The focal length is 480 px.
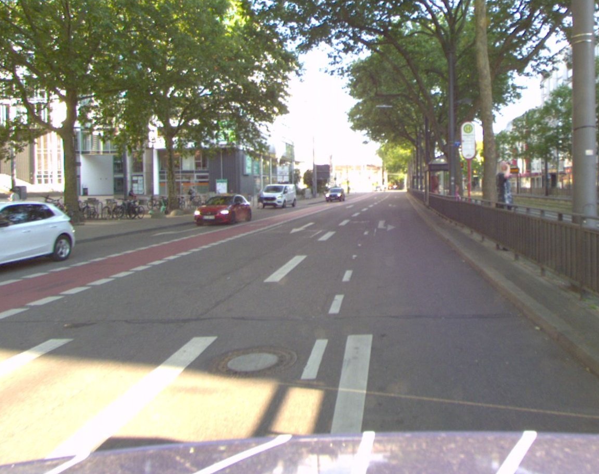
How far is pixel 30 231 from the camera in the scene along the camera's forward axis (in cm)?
1120

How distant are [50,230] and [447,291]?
9130mm

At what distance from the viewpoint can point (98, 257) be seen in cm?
1361

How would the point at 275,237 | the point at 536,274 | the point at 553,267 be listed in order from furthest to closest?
the point at 275,237 → the point at 536,274 → the point at 553,267

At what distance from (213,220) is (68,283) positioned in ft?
42.0

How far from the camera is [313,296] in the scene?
7.47 meters

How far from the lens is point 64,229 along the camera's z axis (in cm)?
1228

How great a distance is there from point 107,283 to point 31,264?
2561 millimetres

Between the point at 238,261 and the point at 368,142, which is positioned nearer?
the point at 238,261

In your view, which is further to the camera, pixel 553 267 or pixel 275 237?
pixel 275 237

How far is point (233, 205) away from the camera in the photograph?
76.6 ft

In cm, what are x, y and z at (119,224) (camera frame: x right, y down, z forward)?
(-817, -67, 2396)

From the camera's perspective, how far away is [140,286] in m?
9.13

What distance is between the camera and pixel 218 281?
30.4 ft

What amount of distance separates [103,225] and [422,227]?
1471cm

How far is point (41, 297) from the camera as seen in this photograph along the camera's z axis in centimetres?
872

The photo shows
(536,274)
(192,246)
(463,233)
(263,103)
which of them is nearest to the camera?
(536,274)

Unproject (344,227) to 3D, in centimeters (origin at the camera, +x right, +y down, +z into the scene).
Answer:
(200, -43, 1962)

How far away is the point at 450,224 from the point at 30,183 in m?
65.1

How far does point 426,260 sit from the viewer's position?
10.2 metres

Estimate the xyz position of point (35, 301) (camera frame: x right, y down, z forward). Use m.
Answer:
(-4.11, 0.98, 8.50)

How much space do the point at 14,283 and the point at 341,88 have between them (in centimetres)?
2025
